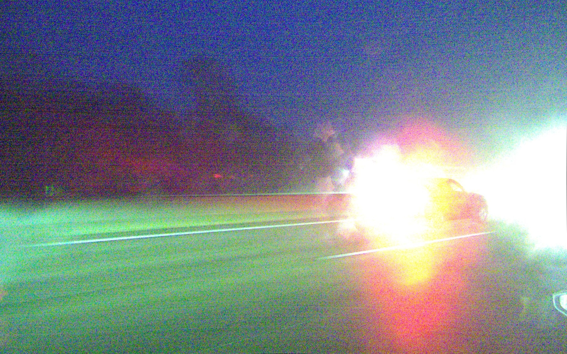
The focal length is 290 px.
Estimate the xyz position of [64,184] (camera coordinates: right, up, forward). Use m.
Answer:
(-26.82, -0.63, 35.31)

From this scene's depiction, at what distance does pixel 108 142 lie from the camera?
33306 millimetres

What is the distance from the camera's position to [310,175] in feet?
160

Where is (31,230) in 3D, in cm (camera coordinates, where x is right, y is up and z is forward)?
(-649, -126, 741)

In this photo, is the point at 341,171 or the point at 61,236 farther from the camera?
the point at 341,171

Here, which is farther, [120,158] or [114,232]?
[120,158]

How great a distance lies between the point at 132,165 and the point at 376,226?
33.7 meters

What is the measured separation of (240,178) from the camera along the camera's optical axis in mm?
43138

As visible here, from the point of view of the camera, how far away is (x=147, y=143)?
118ft

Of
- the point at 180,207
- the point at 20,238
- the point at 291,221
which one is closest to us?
the point at 20,238

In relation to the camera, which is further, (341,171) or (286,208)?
(341,171)

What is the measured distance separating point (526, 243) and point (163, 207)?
32.9 ft

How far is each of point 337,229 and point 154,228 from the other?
5.52 meters

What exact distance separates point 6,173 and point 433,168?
5165cm

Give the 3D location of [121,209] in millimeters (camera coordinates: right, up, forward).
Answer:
(-4861, -864, 8595)

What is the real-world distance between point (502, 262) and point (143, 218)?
905cm

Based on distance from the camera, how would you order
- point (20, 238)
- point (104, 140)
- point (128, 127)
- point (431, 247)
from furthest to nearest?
point (128, 127) → point (104, 140) → point (20, 238) → point (431, 247)

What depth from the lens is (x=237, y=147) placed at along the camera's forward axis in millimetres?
41213

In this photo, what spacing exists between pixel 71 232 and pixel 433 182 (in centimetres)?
4022

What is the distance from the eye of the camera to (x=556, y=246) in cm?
694

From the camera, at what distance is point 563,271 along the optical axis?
197 inches

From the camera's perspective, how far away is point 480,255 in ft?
19.7

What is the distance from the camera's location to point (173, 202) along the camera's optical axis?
936cm
